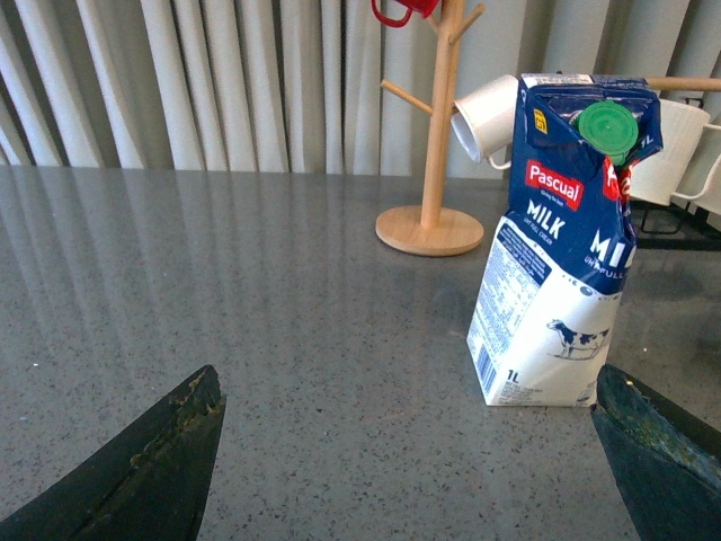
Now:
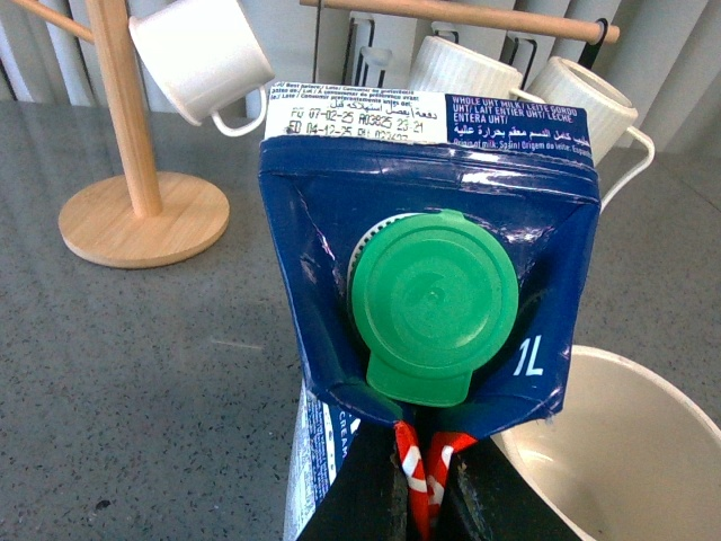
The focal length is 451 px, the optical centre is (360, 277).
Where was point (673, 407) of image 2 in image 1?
out of view
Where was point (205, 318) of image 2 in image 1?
hidden
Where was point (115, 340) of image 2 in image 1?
[452, 291]
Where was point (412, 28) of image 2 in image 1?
hidden
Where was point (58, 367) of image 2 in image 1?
[428, 302]
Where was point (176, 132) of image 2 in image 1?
[405, 185]
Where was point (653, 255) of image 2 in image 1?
out of view
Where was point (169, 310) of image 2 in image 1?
[473, 278]
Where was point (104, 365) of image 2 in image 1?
[454, 302]
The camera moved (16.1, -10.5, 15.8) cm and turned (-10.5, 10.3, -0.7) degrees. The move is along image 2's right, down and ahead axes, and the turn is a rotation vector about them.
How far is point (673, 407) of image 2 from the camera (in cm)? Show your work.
Same point in image 1: out of view, so can't triangulate
Estimated depth: about 18.8 cm
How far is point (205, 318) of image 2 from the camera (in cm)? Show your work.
Same point in image 1: hidden, so can't triangulate
Estimated depth: about 30.1 cm
